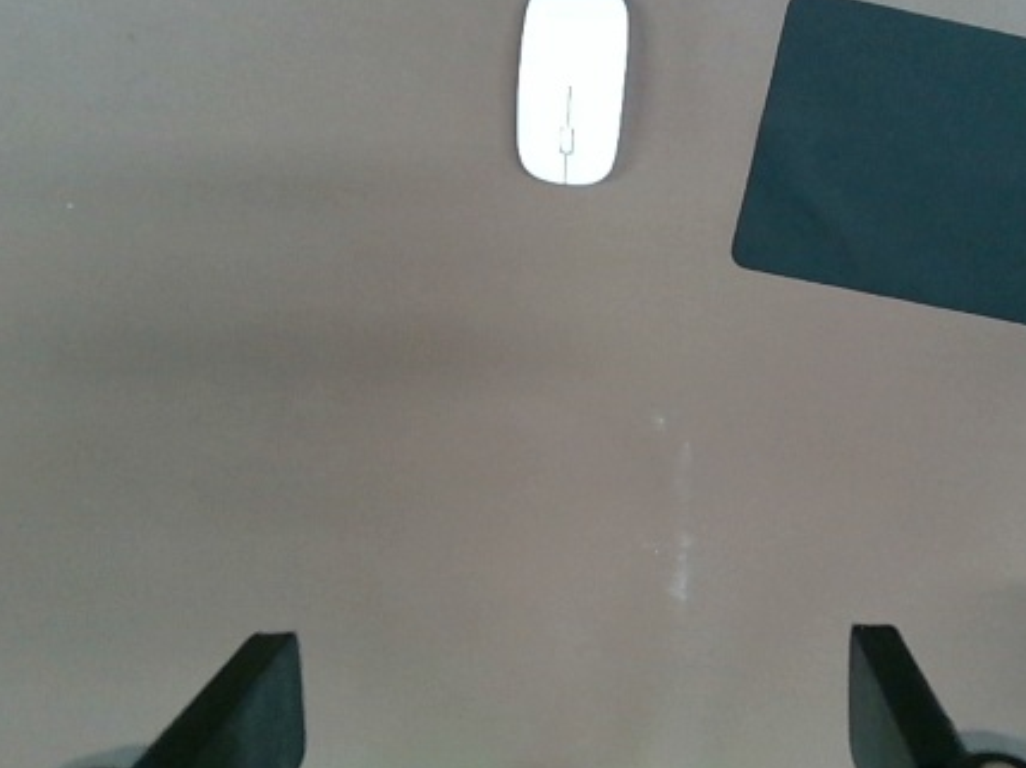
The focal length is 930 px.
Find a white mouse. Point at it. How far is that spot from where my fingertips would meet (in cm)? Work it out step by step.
Where the fingertips would meet: at (580, 645), depth ≈ 16.4 cm
White mouse: at (575, 15), depth ≈ 50.9 cm
Ahead = object depth - fingertip depth = 50.9 - 16.4 = 34.5 cm
Right of the fingertips ≈ -2.5 cm
Down from the fingertips ≈ -21.6 cm
Distance = √(ahead² + right² + down²) = √(34.5² + (-2.5)² + (-21.6)²) = 40.8 cm
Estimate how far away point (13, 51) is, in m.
0.522
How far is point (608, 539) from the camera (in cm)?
61.1
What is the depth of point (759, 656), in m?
0.637
